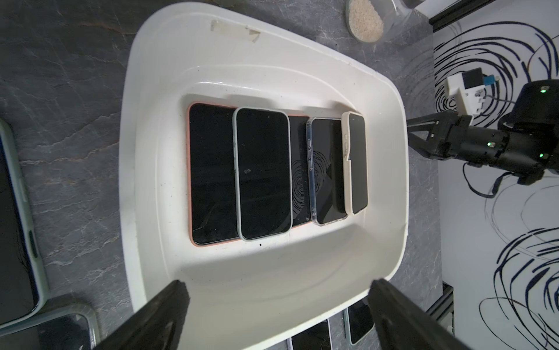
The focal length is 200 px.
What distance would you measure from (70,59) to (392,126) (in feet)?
1.297

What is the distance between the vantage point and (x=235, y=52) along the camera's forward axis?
0.195m

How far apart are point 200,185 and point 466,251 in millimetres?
741

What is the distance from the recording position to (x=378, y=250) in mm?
319

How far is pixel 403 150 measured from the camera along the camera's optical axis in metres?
0.308

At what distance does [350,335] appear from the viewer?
352 mm

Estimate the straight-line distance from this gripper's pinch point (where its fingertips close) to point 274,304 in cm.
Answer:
15.4

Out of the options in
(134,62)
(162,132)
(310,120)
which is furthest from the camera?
(310,120)

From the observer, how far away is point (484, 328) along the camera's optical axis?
1.789ft

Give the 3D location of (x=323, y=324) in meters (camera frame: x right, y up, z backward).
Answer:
(0.076, -0.224, -0.317)

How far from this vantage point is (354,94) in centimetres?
30.3

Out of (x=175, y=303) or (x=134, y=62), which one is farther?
(x=134, y=62)

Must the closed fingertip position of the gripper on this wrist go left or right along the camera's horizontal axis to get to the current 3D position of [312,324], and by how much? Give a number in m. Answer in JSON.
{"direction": "right", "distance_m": 0.037}

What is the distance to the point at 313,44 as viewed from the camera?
0.206m

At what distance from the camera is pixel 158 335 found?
3.07 inches

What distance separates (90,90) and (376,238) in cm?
41.2

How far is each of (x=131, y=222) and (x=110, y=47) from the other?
0.165 metres

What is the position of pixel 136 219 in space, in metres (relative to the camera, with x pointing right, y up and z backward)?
(-0.095, -0.027, -0.132)

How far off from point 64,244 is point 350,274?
1.060ft

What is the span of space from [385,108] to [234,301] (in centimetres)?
33.4

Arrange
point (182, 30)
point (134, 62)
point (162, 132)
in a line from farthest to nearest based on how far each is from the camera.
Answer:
point (162, 132) > point (182, 30) > point (134, 62)

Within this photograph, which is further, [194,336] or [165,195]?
[165,195]

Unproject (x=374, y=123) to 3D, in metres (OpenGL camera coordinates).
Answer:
(0.167, 0.086, -0.335)

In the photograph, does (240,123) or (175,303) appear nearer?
(175,303)

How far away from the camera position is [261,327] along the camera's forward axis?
193 millimetres

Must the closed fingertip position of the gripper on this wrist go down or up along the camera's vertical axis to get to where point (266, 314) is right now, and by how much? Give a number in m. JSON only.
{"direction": "down", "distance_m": 0.087}

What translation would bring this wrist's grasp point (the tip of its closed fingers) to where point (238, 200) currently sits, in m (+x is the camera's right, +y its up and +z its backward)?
(-0.044, 0.026, -0.124)
